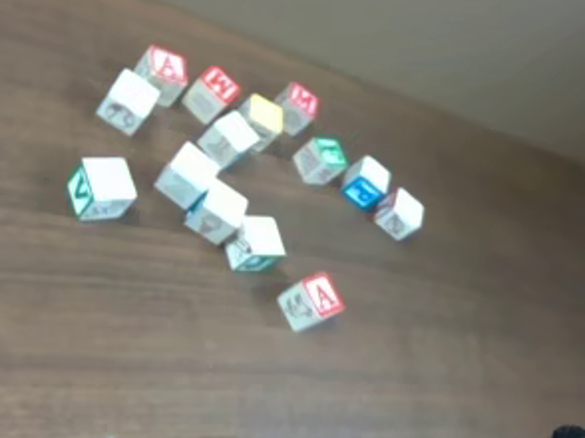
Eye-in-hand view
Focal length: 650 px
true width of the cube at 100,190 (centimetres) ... 4
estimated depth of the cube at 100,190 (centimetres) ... 40
